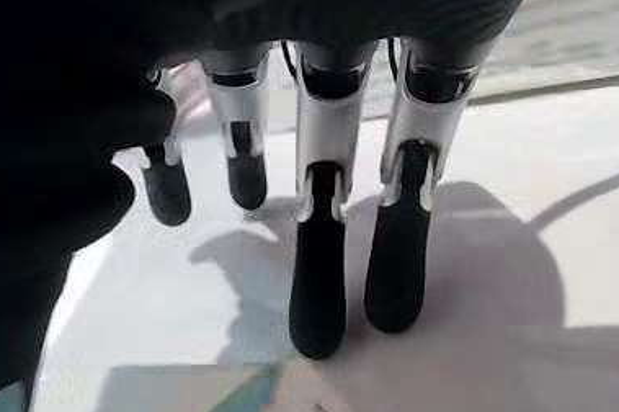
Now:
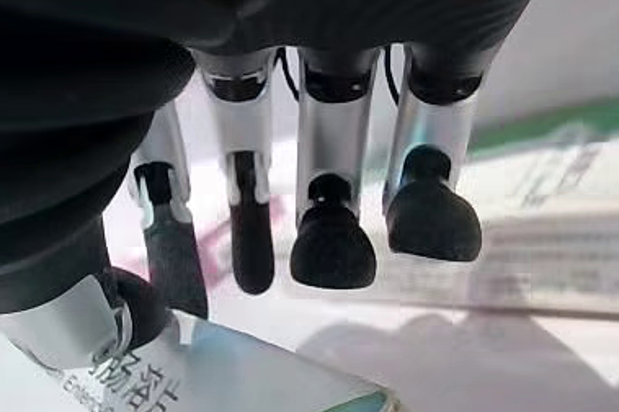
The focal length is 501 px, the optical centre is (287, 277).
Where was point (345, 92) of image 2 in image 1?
on the gripper
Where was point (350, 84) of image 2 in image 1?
on the gripper
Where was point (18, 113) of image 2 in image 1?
on the gripper
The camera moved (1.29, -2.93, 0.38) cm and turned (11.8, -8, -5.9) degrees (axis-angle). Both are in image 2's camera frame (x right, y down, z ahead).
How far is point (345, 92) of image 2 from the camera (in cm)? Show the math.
Match in image 1: it moves with the camera, so can't triangulate
Depth by eye ≈ 10.3 cm
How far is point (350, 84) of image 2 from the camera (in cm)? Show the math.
Match in image 1: it moves with the camera, so can't triangulate
Depth by eye ≈ 10.2 cm
